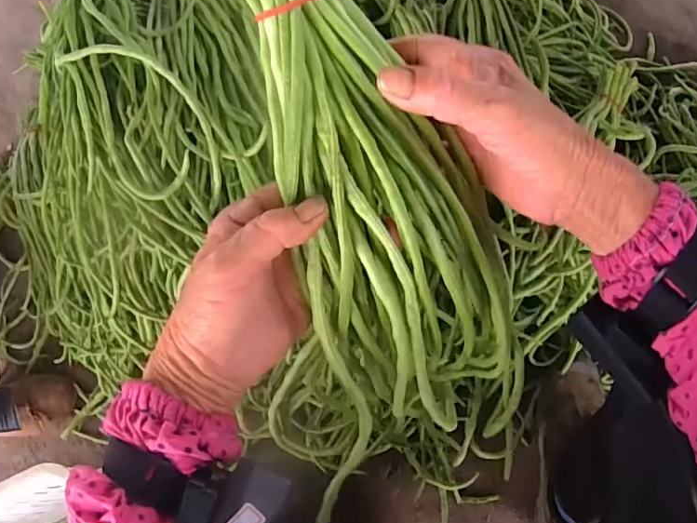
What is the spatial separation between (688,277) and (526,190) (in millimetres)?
94

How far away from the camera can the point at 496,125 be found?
0.247 metres

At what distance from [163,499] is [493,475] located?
512 millimetres

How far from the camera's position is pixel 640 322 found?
0.878 ft

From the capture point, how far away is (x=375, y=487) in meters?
0.691

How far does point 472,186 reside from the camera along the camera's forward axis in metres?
0.318

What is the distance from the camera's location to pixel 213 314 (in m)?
0.271

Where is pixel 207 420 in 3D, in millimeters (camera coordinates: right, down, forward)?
(-71, 82, 278)

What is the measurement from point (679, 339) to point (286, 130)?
22.1cm

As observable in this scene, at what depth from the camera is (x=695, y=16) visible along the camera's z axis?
794mm

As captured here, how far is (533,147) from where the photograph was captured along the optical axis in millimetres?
251

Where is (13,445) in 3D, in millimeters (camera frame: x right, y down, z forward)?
(-538, 305, 784)

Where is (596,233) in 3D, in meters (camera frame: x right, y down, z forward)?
(0.127, -0.014, 0.272)

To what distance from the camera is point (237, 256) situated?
266mm

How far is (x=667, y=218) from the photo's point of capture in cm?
24.1
